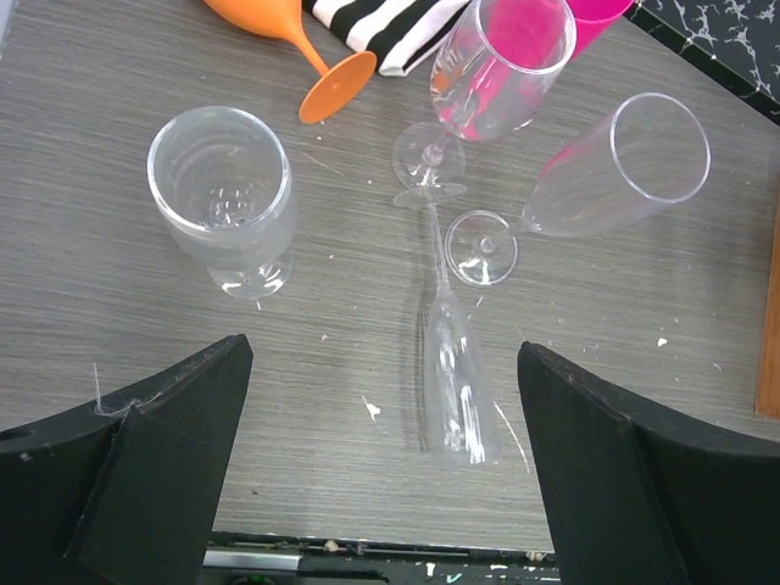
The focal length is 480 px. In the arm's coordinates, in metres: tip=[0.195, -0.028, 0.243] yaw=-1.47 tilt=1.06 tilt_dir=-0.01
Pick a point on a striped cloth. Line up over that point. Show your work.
Striped cloth: pixel (402, 31)
Going straight down, the gripper lands at: (327, 365)
Error right in the image: about 0.054 m
Error up in the image: about 0.286 m
Image right, in the arm's axes = (cos(yaw), sin(yaw)) = (cos(-1.47), sin(-1.47)) = (0.101, -0.995)
Image up, in the arm's axes = (-sin(yaw), cos(yaw)) = (0.995, 0.101)
Move = error right * image right + error up * image up = 0.054 * (0.101, -0.995) + 0.286 * (0.995, 0.101) = (0.290, -0.025) m
Target = tip + move = (0.195, -0.028) + (0.290, -0.025) = (0.485, -0.053) m
Distance to move = sqrt(0.290^2 + (-0.025)^2) = 0.291 m
Already lined up (within 0.02 m)? 0.291 >= 0.02, so no
